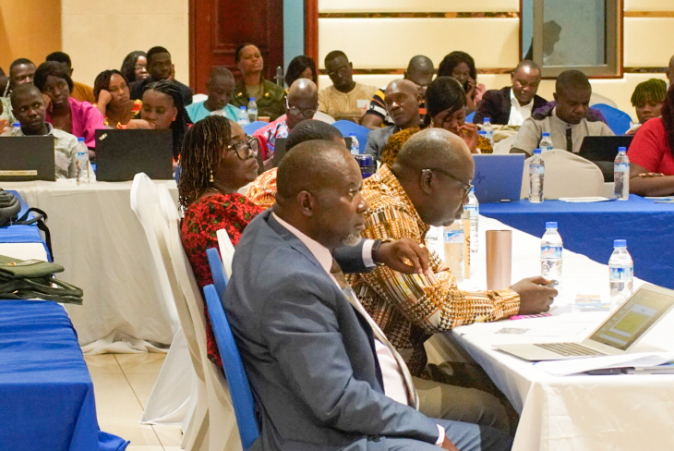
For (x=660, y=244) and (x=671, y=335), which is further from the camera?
(x=660, y=244)

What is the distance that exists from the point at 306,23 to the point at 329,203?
9.48 metres

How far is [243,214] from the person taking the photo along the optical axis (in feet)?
13.9

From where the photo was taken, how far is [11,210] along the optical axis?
5744 millimetres

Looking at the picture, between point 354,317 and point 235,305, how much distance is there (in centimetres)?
24

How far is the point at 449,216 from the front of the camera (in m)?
3.91

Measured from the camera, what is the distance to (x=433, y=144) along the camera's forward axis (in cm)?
384

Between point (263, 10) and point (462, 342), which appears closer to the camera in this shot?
point (462, 342)

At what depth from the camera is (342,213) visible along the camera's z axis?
10.2 feet

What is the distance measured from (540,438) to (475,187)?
3.29m

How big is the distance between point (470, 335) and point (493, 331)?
8cm

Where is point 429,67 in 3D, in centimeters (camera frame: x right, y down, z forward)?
(68, -116, 1162)

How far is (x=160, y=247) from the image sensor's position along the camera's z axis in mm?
4230

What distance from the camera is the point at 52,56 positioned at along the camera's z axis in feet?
34.1

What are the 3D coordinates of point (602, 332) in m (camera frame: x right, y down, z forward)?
(0.57, 0.23, 3.36)

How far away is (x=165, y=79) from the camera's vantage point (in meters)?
10.9

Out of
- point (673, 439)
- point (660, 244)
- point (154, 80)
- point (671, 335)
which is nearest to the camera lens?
point (673, 439)

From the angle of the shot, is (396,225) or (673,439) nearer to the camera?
(673,439)

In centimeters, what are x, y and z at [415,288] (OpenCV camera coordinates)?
(18, 15, 363)

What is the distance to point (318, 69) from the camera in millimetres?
12453

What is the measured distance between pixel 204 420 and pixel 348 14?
8.45m

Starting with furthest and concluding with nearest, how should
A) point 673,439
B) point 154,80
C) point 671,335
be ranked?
point 154,80 → point 671,335 → point 673,439

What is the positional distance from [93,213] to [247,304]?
405 cm
